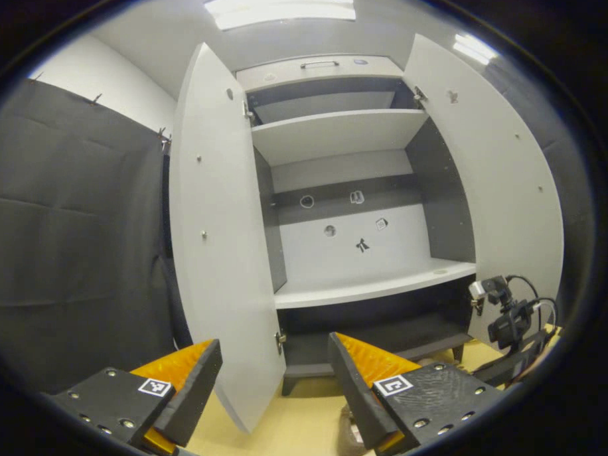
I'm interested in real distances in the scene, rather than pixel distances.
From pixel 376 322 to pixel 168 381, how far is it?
2.043ft

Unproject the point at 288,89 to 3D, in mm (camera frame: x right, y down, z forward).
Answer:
(-25, -478, 521)

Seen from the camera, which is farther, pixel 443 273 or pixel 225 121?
pixel 443 273

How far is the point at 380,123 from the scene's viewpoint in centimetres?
50.1

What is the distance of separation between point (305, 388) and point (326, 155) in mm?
811

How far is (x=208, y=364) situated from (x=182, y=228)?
130mm

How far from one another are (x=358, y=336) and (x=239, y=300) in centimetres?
40.0

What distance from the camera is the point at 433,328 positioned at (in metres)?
0.419

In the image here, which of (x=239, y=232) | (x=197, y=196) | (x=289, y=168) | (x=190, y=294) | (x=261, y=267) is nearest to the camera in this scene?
(x=190, y=294)

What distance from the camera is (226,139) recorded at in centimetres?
30.9

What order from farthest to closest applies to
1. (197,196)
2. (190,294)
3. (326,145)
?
(326,145) → (197,196) → (190,294)

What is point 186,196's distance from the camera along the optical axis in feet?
0.586

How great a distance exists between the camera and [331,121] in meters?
0.489

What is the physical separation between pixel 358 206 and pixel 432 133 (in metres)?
0.375

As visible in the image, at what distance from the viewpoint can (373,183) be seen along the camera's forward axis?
2.324ft

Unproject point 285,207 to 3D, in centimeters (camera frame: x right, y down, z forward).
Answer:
(-6.3, -8.2, 73.7)

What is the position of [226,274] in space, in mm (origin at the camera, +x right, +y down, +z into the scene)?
(-90, 63, 232)

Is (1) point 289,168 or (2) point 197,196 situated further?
(1) point 289,168

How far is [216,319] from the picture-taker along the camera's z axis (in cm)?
18.5

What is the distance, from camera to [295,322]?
25.06 inches

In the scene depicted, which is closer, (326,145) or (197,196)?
(197,196)

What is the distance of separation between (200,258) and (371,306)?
589mm

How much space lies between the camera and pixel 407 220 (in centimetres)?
68.1
